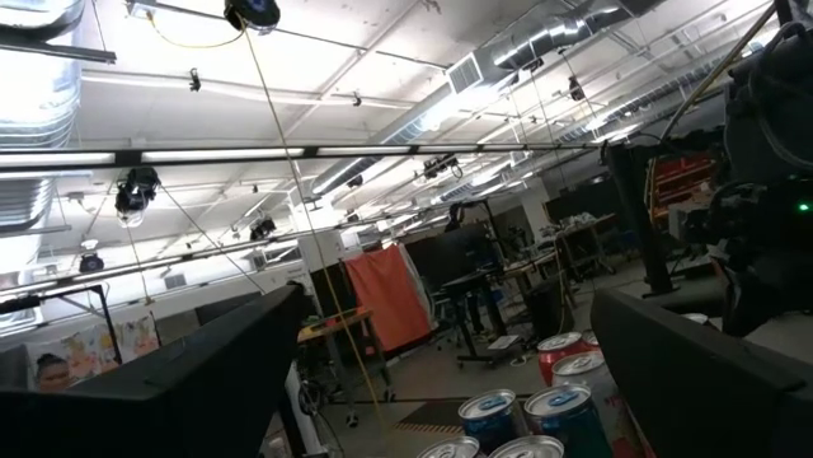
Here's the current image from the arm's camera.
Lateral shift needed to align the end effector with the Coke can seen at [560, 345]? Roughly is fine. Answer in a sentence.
In the left-right direction, the Coke can seen at [560, 345] is displaced from the claw by 17 cm to the right.
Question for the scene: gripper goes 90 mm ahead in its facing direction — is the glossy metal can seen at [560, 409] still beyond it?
yes
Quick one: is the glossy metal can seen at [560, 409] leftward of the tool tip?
no
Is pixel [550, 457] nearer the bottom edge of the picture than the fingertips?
Yes.
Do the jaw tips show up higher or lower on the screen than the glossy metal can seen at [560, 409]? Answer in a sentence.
The jaw tips are higher in the image.
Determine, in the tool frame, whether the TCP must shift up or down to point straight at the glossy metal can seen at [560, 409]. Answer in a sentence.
In the tool frame, pointing straight at the glossy metal can seen at [560, 409] requires the gripper to move down.
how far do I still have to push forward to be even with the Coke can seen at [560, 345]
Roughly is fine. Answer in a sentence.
Looking down the gripper's axis, the fingertips are behind the Coke can seen at [560, 345] by 31 cm.
